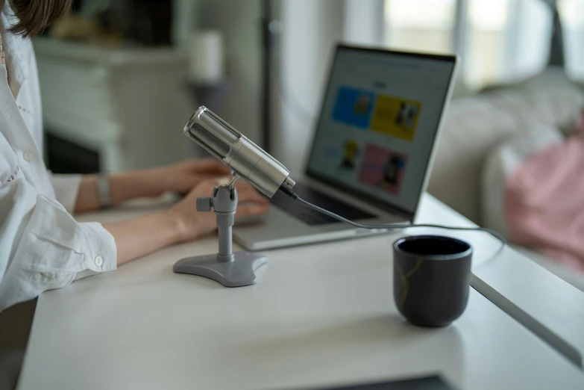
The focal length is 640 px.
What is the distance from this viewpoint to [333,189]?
1.23 m

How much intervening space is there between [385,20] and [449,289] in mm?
1835

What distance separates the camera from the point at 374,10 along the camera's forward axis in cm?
228

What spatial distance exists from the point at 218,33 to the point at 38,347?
212 cm

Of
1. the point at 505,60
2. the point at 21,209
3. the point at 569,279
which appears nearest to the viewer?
the point at 21,209

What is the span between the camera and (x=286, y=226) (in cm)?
101

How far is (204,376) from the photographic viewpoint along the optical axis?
2.01ft

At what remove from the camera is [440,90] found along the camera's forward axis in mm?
1017

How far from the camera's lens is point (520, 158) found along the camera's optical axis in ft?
5.53

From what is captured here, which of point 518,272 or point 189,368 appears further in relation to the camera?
point 518,272

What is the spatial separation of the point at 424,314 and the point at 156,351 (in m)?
0.29

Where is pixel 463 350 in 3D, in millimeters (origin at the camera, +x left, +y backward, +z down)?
(-176, -652, 159)

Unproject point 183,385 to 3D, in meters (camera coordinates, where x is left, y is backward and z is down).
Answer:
(0.10, -0.60, 0.18)

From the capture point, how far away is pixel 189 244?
961mm

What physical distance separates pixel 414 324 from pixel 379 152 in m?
0.46

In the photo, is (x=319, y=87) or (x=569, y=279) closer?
(x=569, y=279)

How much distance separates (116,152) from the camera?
8.87 ft

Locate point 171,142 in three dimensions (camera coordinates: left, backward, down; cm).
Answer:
(53, -279, -23)

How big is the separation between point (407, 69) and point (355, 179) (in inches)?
8.6

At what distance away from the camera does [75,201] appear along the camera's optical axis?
111 centimetres

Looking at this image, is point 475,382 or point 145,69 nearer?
point 475,382

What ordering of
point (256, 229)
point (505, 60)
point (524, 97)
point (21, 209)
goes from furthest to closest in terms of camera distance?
1. point (505, 60)
2. point (524, 97)
3. point (256, 229)
4. point (21, 209)

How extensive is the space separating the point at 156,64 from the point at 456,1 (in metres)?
1.22
